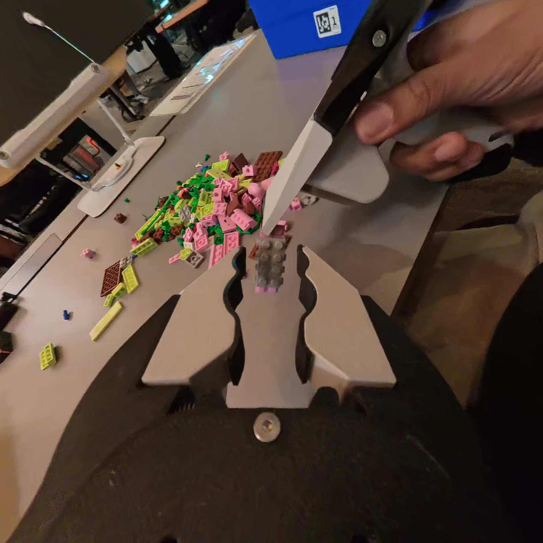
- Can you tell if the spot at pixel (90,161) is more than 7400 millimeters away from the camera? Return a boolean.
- False
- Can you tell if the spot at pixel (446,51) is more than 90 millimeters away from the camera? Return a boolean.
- True
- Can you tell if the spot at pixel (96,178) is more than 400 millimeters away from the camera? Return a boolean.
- True
